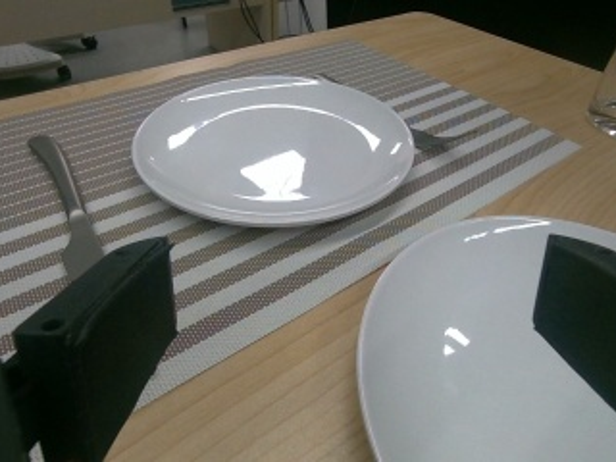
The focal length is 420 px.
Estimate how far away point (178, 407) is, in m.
0.176
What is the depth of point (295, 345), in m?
0.199
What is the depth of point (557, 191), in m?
0.299
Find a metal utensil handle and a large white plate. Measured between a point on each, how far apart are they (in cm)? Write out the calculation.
Metal utensil handle: pixel (45, 147), depth ≈ 30.1 cm
Large white plate: pixel (272, 149), depth ≈ 31.4 cm
Offset in the image plane ≈ 16.4 cm
Depth offset = 31.4 - 30.1 = 1.3 cm
Distance = sqrt(offset in the image plane^2 + depth offset^2) = sqrt(16.4^2 + 1.3^2) = 16.5 cm
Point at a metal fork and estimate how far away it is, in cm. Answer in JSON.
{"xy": [428, 141], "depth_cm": 33.9}
